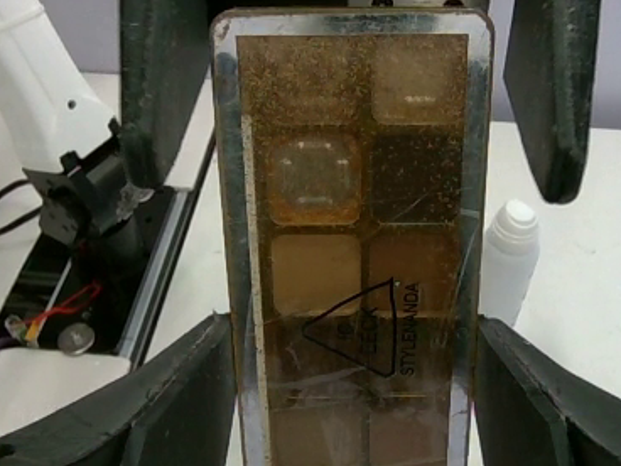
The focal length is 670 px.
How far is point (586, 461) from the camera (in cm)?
7.4
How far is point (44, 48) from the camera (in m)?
0.45
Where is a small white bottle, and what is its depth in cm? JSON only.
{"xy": [512, 238], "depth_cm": 45.6}
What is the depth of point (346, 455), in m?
0.15
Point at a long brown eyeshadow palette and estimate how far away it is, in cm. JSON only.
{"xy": [353, 112], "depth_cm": 12.4}
